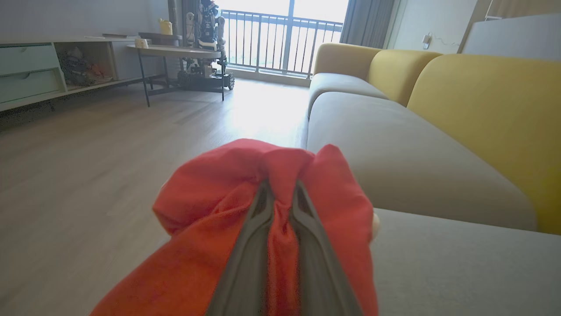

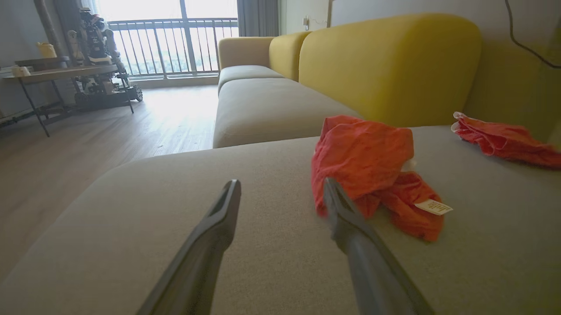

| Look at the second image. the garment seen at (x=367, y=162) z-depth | 25 cm. |
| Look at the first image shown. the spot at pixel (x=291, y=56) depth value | 353 cm. |
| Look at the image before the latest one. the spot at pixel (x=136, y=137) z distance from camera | 132 cm. |
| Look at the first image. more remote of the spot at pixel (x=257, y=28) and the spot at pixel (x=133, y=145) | The spot at pixel (x=257, y=28). |
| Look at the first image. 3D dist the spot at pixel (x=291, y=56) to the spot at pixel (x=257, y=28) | 68 cm. |
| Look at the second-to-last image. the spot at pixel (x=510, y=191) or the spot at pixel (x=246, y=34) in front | The spot at pixel (x=510, y=191). |
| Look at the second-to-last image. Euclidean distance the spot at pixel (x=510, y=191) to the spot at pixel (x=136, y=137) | 172 cm. |
